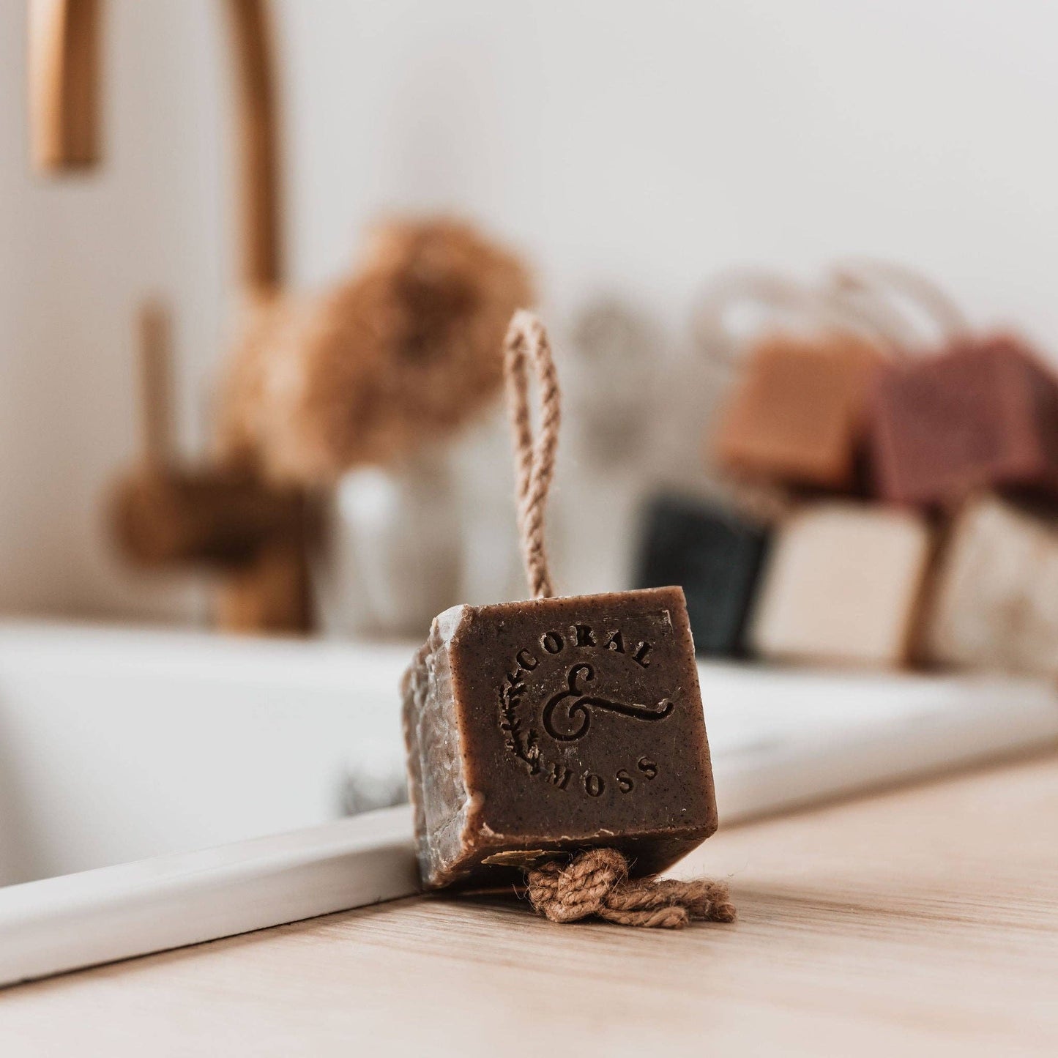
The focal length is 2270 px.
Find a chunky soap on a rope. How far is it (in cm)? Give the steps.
Location: (563, 723)
Endpoints: (512, 321), (589, 913)
Size in the image = √((589 − 512)² + (913 − 321)²) = 597 px
Actual size ≈ 13.3 cm
Distance from the camera = focal length × actual size / size in the image = 2270 × 13.3 / 597 = 50.6 cm
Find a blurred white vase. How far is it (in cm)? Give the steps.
Location: (389, 549)
Endpoints: (351, 636), (430, 452)
Size in the image = √((430 − 351)² + (636 − 452)²) = 200 px
Actual size ≈ 9.5 cm
Distance from the camera = focal length × actual size / size in the image = 2270 × 9.5 / 200 = 107.8 cm
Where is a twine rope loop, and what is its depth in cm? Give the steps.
Location: (531, 446)
Endpoints: (527, 311), (537, 597)
Size in the image = √((537 − 527)² + (597 − 311)²) = 286 px
Actual size ≈ 6.7 cm
Distance from the camera = focal length × actual size / size in the image = 2270 × 6.7 / 286 = 53.2 cm
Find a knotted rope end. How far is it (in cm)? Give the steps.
Location: (623, 893)
Endpoints: (526, 882), (734, 908)
Size in the image = √((734 − 526)² + (908 − 882)²) = 210 px
Actual size ≈ 4.7 cm
Distance from the camera = focal length × actual size / size in the image = 2270 × 4.7 / 210 = 50.8 cm
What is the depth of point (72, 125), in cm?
82.9
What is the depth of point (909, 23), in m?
0.979
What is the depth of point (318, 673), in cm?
90.2
